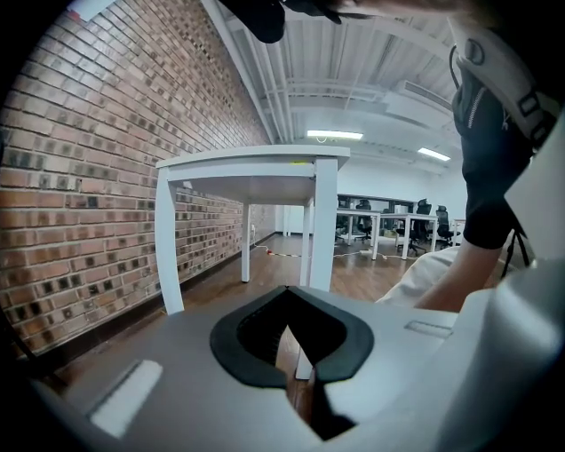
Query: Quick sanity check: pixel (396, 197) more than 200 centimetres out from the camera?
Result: yes
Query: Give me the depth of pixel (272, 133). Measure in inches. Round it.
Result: 113 inches
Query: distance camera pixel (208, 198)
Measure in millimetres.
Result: 1078 millimetres
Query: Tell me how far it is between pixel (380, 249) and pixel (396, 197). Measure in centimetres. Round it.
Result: 231 centimetres
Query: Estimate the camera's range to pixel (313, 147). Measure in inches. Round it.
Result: 11 inches
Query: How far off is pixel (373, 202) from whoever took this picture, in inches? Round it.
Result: 139 inches
